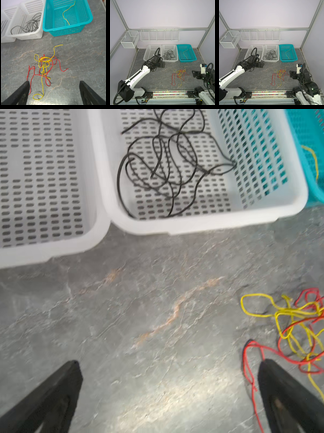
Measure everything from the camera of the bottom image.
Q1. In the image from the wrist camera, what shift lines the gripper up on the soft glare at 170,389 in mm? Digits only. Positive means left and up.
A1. (-7, -179)

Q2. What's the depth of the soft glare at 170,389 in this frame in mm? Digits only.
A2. 266

